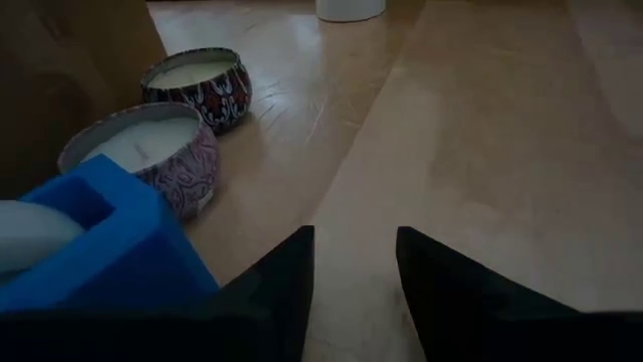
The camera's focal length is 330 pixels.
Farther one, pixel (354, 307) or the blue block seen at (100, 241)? Pixel (354, 307).
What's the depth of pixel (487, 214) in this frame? Roughly 13.5cm.
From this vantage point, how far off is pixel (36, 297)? Roughly 6.6cm.
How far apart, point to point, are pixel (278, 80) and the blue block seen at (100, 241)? Roughly 19.8cm.
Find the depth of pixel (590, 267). Roughly 11.3cm.
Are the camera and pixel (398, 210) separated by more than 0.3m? No.
